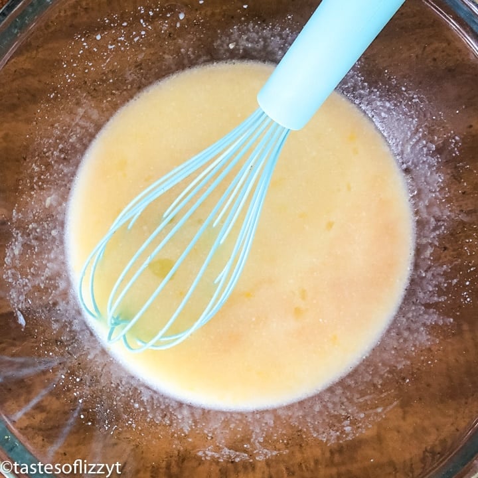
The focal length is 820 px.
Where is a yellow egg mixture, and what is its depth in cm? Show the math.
Pixel: (293, 251)
Endpoints: (147, 91), (354, 365)
Span in the image = sqrt((354 - 147)^2 + (365 - 91)^2) = 343 px
Actual span ≈ 16.2 cm
Depth = focal length * actual span / span in the image = 820 * 16.2 / 343 = 38.7 cm
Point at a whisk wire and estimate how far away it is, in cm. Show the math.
Pixel: (221, 212)
Endpoints: (109, 341), (273, 122)
Span in the image = sqrt((273 - 109)^2 + (341 - 122)^2) = 274 px
Actual span ≈ 11.5 cm
Depth = focal length * actual span / span in the image = 820 * 11.5 / 274 = 34.4 cm
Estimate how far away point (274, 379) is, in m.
0.386
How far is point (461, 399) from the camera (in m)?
0.364
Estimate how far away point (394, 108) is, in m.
0.383
